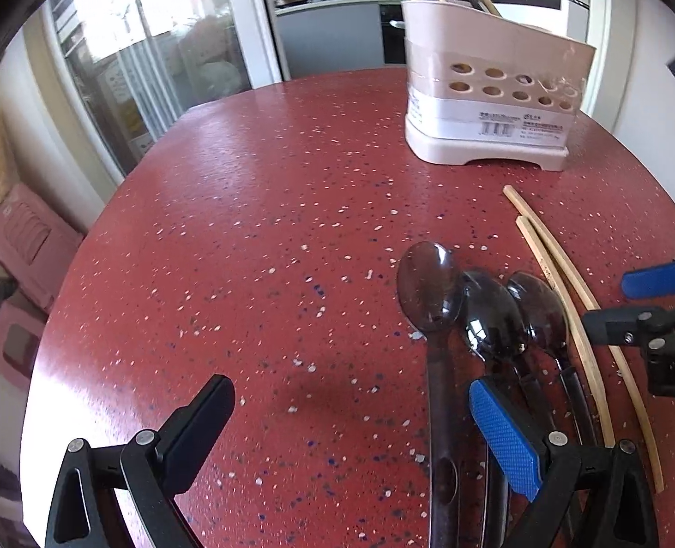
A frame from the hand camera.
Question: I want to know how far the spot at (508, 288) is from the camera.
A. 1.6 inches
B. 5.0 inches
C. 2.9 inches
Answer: B.

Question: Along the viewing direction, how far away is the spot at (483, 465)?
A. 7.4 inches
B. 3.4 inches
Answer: B.

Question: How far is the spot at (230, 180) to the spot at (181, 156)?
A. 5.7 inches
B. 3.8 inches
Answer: A.

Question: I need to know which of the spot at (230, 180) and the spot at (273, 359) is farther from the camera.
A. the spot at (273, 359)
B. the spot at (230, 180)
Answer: B.

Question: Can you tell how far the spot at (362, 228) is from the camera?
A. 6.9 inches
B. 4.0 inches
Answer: A.

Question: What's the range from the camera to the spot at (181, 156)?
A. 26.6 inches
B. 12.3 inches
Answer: B.

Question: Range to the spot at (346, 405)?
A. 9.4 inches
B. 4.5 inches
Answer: B.

